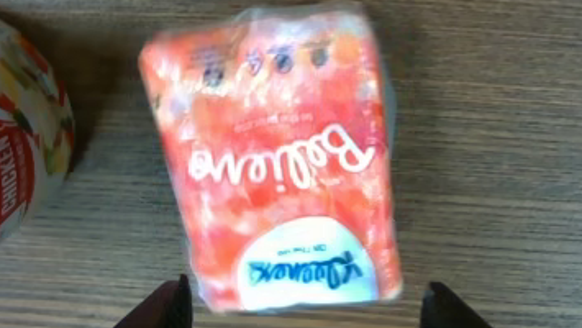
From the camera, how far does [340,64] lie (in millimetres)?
99

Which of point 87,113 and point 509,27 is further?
point 87,113

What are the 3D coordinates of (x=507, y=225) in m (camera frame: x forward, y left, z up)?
(0.155, -0.063, -0.018)

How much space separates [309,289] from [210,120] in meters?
0.04

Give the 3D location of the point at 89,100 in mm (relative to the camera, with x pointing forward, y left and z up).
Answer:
(153, 58, 18)

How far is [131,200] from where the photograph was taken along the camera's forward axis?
164 millimetres

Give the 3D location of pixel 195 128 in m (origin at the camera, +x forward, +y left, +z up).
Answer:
(0.105, 0.019, 0.007)

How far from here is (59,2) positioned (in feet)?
0.47

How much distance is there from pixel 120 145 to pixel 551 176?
0.12 m

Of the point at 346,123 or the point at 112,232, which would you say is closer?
the point at 346,123

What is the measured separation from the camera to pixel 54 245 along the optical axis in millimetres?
173

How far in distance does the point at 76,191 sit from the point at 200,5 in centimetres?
7.0

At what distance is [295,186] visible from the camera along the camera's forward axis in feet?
0.34

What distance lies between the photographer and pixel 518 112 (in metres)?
0.14

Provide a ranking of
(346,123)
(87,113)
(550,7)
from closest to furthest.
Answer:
(346,123) < (550,7) < (87,113)

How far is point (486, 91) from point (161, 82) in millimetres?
86

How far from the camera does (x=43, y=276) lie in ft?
0.58

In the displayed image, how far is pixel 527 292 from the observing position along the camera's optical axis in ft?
0.54

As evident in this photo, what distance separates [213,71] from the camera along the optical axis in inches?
4.05

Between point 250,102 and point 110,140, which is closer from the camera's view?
point 250,102

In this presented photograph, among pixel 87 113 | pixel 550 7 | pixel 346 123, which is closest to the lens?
pixel 346 123

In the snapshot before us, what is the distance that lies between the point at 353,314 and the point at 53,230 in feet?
0.32
